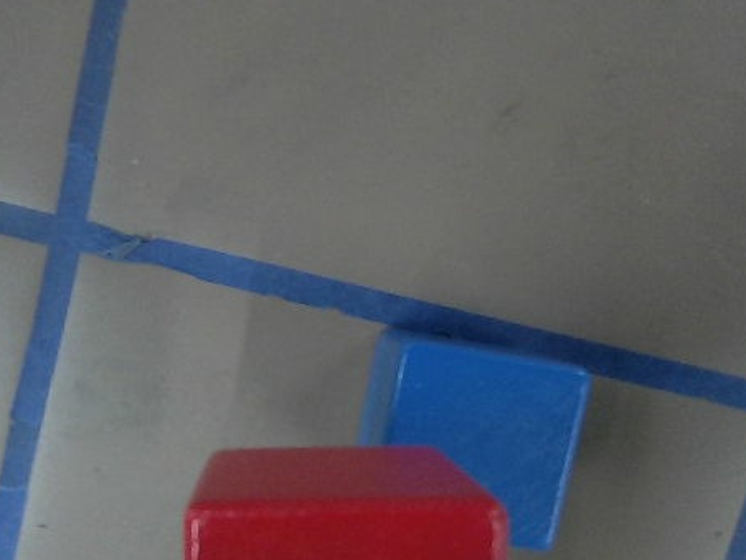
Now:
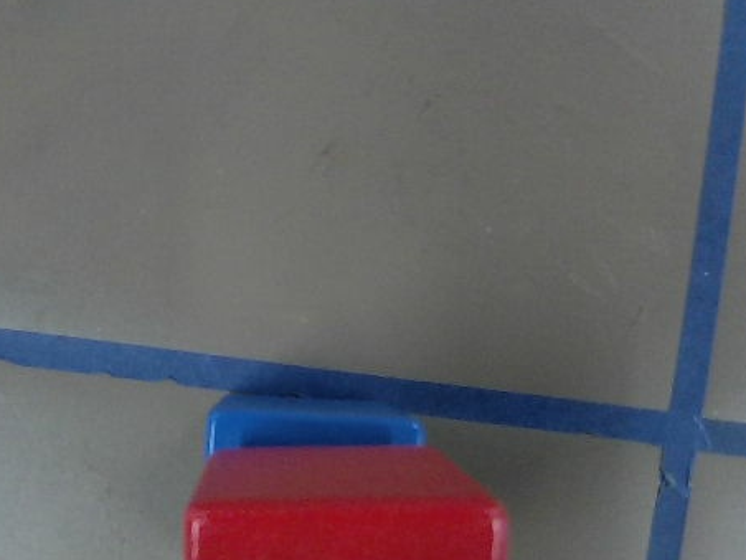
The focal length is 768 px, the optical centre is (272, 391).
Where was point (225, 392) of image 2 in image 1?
[384, 325]
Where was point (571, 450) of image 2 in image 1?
[689, 412]
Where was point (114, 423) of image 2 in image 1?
[281, 342]
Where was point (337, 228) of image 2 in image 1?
[507, 186]
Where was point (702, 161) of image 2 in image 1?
out of view
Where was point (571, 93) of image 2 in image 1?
[741, 82]
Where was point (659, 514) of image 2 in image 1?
out of view
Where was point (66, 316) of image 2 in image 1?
[250, 240]
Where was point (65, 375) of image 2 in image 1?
[242, 294]
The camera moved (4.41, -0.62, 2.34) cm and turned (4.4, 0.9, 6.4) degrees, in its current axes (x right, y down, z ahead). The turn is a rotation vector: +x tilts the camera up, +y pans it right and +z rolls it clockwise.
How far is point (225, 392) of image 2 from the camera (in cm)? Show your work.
In image 1: (384, 325)
Lens distortion: small
Without the rotation = (384, 325) rotated by (-4.4, -0.9, -6.4) degrees = (367, 373)
Disparity in x = 367 - 225 = 142 px
Pixels from centre = 367 - 272 = 95 px
Depth = (focal length × move right - pixels from centre × move ahead) / disparity = (768 × 4.41 - 95 × 2.34) / 142 = (3386.88 - 222.3) / 142 = 3164.58 / 142 = 22.3 cm
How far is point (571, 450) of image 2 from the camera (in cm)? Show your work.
In image 1: (689, 412)
Lens distortion: small
Without the rotation = (689, 412) rotated by (-4.4, -0.9, -6.4) degrees = (678, 425)
Disparity in x = 678 - 571 = 107 px
Pixels from centre = 678 - 272 = 406 px
Depth = (focal length × move right - pixels from centre × move ahead) / disparity = (768 × 4.41 - 406 × 2.34) / 107 = (3386.88 - 950.04) / 107 = 2436.84 / 107 = 22.8 cm
